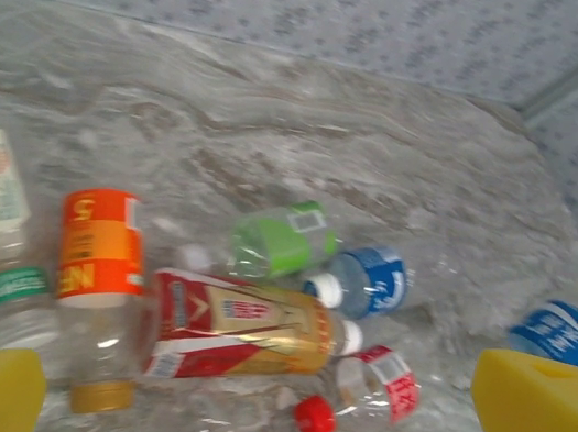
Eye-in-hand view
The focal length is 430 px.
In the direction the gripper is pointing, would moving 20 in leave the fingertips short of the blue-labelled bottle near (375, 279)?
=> No
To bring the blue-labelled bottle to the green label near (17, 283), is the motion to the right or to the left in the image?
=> left
